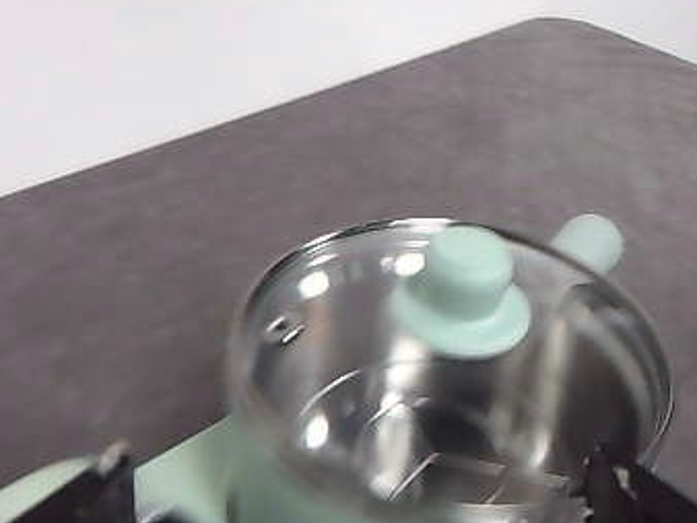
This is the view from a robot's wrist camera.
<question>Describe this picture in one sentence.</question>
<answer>A mint-green pot with a clear glass lid and a mint-green knob sits on a dark grey surface, with dark gripper tips showing at the bottom edge.</answer>
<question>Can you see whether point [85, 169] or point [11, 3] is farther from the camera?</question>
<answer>point [85, 169]</answer>
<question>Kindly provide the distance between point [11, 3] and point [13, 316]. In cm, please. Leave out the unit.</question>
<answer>20.5</answer>
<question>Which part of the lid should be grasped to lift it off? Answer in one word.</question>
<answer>Knob</answer>
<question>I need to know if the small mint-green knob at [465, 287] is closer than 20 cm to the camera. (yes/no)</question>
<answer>No</answer>
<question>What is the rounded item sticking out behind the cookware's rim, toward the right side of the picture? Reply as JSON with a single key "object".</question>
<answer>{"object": "handle"}</answer>
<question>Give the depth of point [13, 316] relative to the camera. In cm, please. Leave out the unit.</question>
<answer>55.9</answer>
